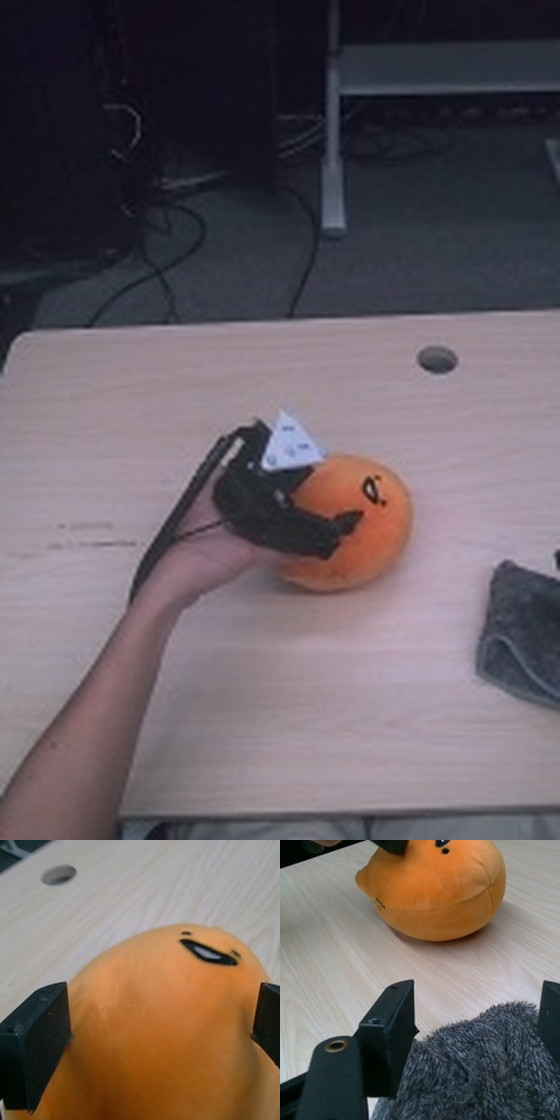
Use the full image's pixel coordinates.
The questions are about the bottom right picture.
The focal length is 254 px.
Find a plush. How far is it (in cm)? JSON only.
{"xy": [439, 892], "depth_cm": 21.6}
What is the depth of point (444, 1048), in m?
0.146
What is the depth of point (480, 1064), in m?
0.138
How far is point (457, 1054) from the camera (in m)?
0.147
